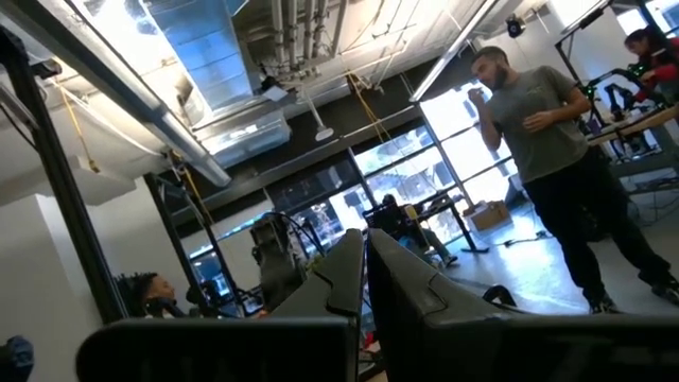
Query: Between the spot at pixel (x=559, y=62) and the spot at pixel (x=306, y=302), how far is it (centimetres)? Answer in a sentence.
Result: The estimated distance from the spot at pixel (x=559, y=62) to the spot at pixel (x=306, y=302) is 547.2 centimetres.
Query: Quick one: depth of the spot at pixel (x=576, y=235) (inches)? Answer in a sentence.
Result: Relative to the camera, the spot at pixel (x=576, y=235) sits at a depth of 77.3 inches.
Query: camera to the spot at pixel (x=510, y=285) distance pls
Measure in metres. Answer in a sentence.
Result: The distance between the lens and the spot at pixel (x=510, y=285) is 3.214 metres.
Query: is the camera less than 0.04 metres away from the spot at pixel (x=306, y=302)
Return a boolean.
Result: False
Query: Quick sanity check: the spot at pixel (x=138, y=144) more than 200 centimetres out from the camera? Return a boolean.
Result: True
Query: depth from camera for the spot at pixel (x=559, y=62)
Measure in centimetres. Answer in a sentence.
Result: The camera is separated from the spot at pixel (x=559, y=62) by 441.2 centimetres.
